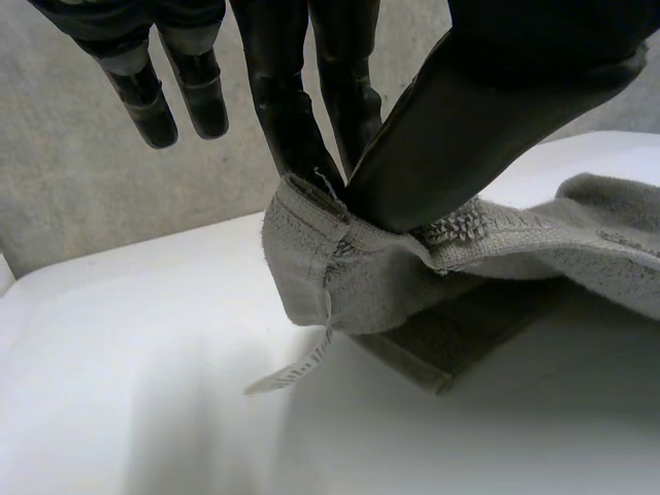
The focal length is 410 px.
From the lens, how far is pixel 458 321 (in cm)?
32.7

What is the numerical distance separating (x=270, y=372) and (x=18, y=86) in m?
0.550

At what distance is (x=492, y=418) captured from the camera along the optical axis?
24.8 cm

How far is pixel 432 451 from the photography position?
231 millimetres

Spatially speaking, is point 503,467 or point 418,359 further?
point 418,359

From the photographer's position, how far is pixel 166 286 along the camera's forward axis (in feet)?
1.616

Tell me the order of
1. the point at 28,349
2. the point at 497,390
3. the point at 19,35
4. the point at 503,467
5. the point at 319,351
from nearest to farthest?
the point at 503,467 < the point at 497,390 < the point at 319,351 < the point at 28,349 < the point at 19,35

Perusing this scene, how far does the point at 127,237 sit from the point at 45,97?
0.228m

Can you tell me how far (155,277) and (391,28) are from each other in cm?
56.3

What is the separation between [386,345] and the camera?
318mm

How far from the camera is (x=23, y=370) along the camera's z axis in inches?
14.55

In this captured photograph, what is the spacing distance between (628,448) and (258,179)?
2.016 ft

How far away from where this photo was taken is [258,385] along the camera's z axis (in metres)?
0.291

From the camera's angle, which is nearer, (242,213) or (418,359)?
(418,359)

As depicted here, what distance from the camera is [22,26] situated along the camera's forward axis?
1.735 ft

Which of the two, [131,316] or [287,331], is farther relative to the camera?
[131,316]

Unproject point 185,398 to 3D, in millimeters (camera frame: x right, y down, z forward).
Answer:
(-108, 110, 299)

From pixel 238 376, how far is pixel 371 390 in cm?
10.5

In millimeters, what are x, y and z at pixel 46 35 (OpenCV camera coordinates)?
(-382, -290, 540)

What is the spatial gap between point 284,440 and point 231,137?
53.5 centimetres

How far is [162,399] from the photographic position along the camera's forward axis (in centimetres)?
30.2

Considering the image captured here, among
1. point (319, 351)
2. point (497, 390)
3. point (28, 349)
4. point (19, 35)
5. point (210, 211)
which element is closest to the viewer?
point (497, 390)

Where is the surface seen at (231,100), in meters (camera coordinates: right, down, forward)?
(-0.160, -0.243, 0.650)
